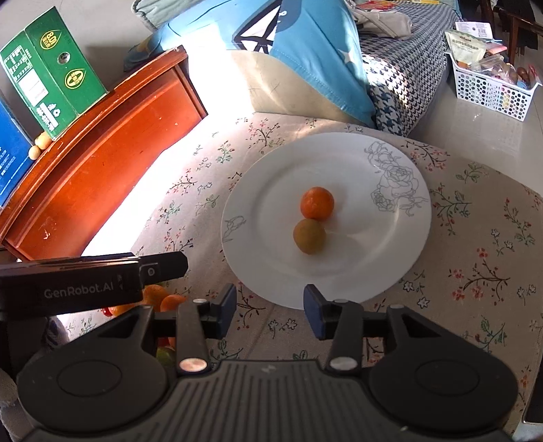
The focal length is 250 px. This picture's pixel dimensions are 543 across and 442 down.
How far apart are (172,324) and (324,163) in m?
0.237

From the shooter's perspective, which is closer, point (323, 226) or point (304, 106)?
point (323, 226)

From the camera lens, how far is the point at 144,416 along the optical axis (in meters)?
0.035

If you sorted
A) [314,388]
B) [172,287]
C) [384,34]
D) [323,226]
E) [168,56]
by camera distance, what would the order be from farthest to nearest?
[384,34] → [168,56] → [172,287] → [323,226] → [314,388]

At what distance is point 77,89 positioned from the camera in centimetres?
25.9

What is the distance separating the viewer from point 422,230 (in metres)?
0.183

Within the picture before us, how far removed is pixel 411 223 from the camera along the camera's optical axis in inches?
7.58

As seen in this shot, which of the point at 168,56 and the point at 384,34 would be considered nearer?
the point at 168,56

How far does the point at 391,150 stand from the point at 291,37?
176mm

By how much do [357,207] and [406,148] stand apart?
0.337 feet

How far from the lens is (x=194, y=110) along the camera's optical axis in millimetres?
458

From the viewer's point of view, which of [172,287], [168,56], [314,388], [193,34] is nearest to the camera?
[314,388]

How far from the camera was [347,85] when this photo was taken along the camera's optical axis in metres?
0.270

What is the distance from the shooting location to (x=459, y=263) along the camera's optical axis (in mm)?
168

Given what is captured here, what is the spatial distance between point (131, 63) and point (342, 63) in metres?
0.565

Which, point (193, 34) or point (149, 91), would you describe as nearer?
point (193, 34)

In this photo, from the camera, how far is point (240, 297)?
0.219m

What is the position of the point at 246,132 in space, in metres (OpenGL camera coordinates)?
(-0.038, 0.136, -0.376)

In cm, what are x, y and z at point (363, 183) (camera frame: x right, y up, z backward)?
(9.2, 3.8, -24.3)

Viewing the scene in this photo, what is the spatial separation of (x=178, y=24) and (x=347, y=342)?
0.491m

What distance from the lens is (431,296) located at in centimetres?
16.5

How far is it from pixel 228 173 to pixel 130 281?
0.250m

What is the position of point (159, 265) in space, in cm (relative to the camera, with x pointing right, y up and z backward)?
(-6.8, -2.6, -14.2)
